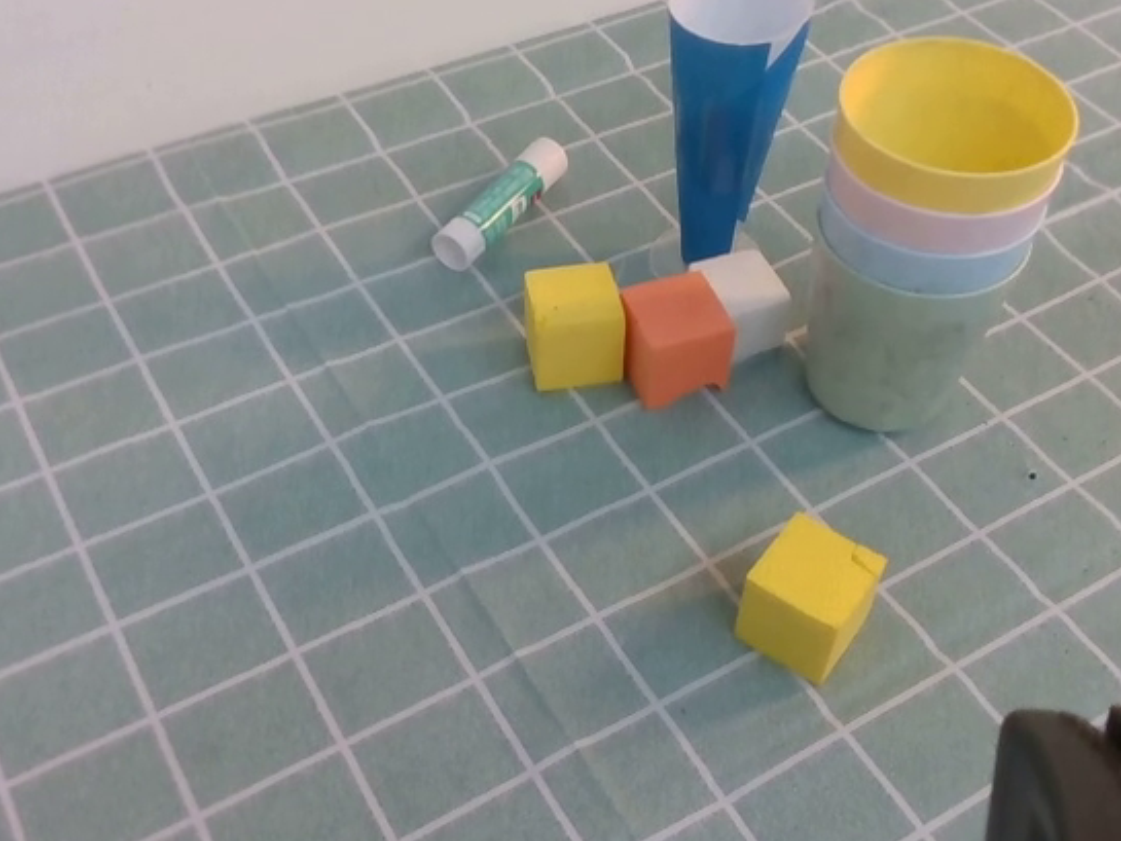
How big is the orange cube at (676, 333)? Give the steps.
Real span ≈ 4.6 cm
Edge pixels: (662, 278), (691, 391)
Span in pixels = √((691 - 662)² + (391 - 278)²) = 117 px
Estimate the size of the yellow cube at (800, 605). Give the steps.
Real span ≈ 4.7 cm
Edge pixels: (771, 656), (841, 538)
Span in pixels = √((841 - 771)² + (656 - 538)²) = 137 px
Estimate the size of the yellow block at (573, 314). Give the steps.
Real span ≈ 4.6 cm
Edge pixels: (569, 268), (581, 384)
Span in pixels = √((581 - 569)² + (384 - 268)²) = 117 px
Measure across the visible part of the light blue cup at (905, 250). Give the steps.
Real span ≈ 6.4 cm
Edge pixels: (823, 231), (1009, 275)
Span in pixels = √((1009 - 823)² + (275 - 231)²) = 191 px
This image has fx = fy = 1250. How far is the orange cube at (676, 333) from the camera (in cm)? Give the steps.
Depth = focal length · real span / span in pixels = 1250 · 4.6 / 117 = 49.1 cm
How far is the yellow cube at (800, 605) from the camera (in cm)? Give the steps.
Depth = focal length · real span / span in pixels = 1250 · 4.7 / 137 = 42.9 cm
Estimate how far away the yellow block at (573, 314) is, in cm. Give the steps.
Depth = focal length · real span / span in pixels = 1250 · 4.6 / 117 = 49.1 cm
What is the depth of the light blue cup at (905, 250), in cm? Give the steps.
Depth = focal length · real span / span in pixels = 1250 · 6.4 / 191 = 41.9 cm
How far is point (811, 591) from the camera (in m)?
0.404
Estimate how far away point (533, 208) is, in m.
0.577
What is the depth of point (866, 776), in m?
0.404
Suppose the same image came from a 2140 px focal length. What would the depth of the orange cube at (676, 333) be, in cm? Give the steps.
Depth = focal length · real span / span in pixels = 2140 · 4.6 / 117 = 84.1 cm
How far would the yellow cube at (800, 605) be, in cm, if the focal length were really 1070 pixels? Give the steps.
Depth = focal length · real span / span in pixels = 1070 · 4.7 / 137 = 36.7 cm
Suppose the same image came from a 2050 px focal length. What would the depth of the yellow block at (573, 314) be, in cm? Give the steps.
Depth = focal length · real span / span in pixels = 2050 · 4.6 / 117 = 80.6 cm
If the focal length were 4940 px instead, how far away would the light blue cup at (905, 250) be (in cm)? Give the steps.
Depth = focal length · real span / span in pixels = 4940 · 6.4 / 191 = 165.5 cm
